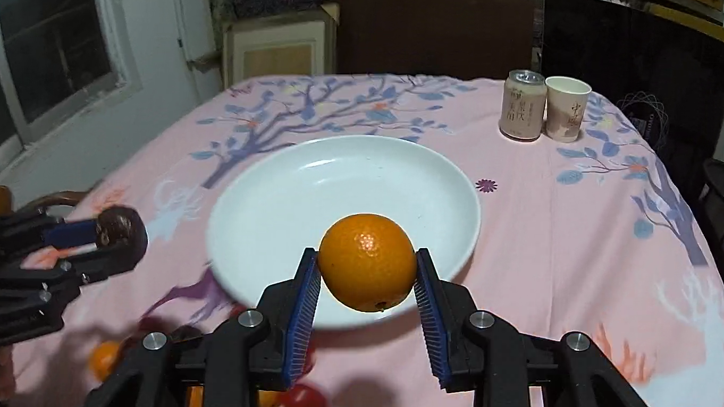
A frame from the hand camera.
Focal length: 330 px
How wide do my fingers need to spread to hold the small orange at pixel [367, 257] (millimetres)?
The small orange at pixel [367, 257]: about 34mm.

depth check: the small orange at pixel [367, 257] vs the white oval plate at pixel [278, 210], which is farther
The white oval plate is further.

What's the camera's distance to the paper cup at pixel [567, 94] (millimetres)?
Maybe 380mm.

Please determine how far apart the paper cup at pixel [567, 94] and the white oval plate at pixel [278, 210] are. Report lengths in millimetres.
They're about 401mm apart.

